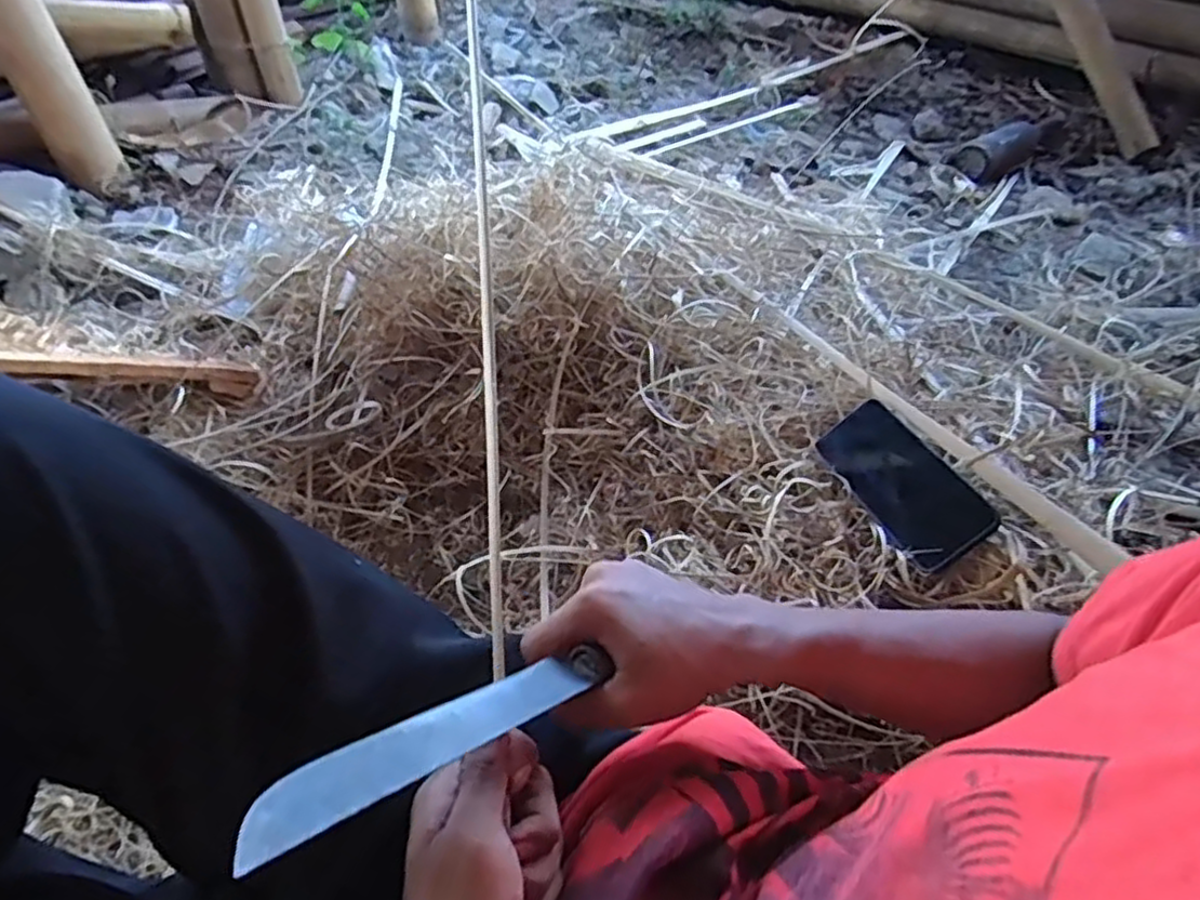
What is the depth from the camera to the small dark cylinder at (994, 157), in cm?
146.9
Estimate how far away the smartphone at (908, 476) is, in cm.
68.9
